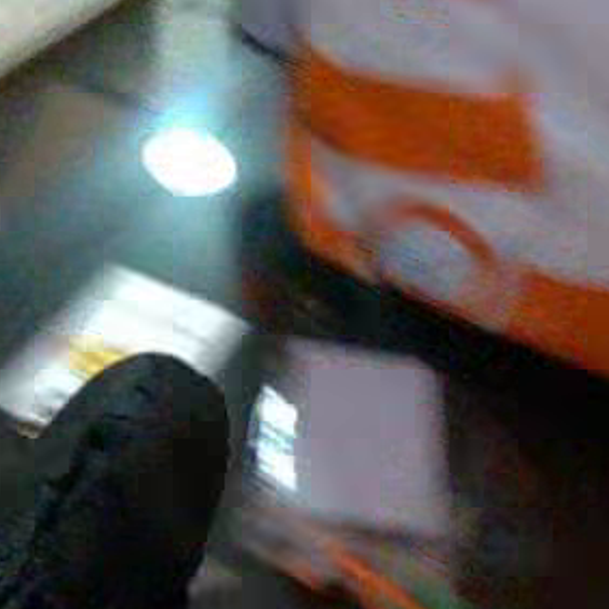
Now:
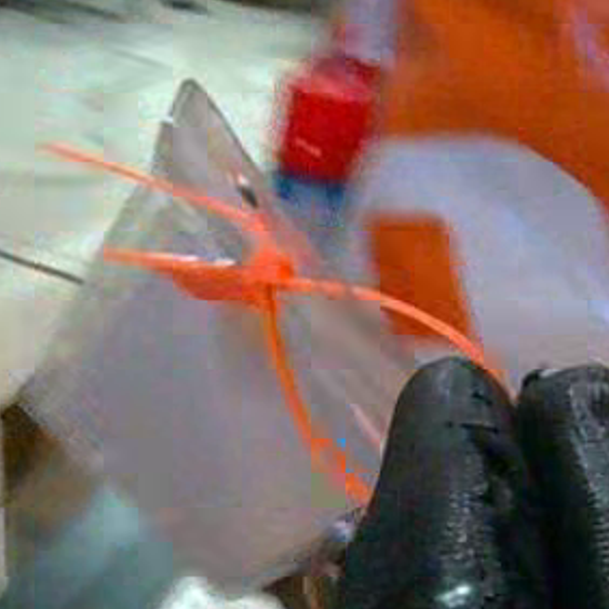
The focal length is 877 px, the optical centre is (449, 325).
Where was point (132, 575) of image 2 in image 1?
[56, 261]
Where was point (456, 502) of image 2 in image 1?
on the gripper
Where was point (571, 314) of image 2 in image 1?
out of view
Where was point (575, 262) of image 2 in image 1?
out of view
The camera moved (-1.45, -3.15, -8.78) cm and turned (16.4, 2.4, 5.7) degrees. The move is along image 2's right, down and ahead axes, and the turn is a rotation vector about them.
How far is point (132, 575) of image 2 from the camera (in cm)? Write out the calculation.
Match in image 1: (56, 261)
Lens distortion: small
Without the rotation = (56, 261) rotated by (-16.4, -2.4, -5.7) degrees = (8, 560)
Disparity in x = 8 - 132 = -124 px
Pixels from centre = 8 - 449 = -441 px
Depth = (focal length * move right - pixels from centre * move ahead) / disparity = (877 * (-1.45) - (-441) * (-8.78)) / (-124) = (-1271.65 - 3871.98) / (-124) = -5143.63 / (-124) = 41.5 cm
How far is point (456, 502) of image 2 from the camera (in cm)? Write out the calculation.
Match in image 1: it moves with the camera, so can't triangulate
Estimated depth ≈ 6.6 cm
